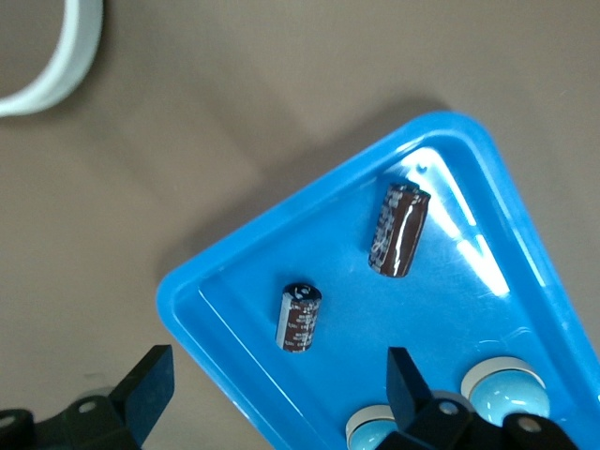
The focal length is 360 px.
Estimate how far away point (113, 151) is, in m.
0.265
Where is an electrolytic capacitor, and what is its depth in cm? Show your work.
Location: (301, 302)
Edges: (291, 352), (304, 283)
Apparent size = √((304 - 291)² + (352 - 283)²) = 70 px
Actual size ≈ 5.3 cm
Depth = focal length · actual size / apparent size = 360 · 5.3 / 70 = 27.3 cm
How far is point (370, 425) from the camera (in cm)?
32.1
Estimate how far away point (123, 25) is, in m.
0.236
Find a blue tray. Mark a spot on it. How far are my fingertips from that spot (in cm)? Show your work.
Where the fingertips would meet: pixel (280, 366), depth ≈ 16.4 cm
Blue tray: pixel (482, 295), depth ≈ 28.6 cm
Ahead = object depth - fingertip depth = 28.6 - 16.4 = 12.2 cm
Right of the fingertips ≈ 15.2 cm
Down from the fingertips ≈ -0.9 cm
Total distance = √(ahead² + right² + down²) = √(12.2² + 15.2² + (-0.9)²) = 19.5 cm
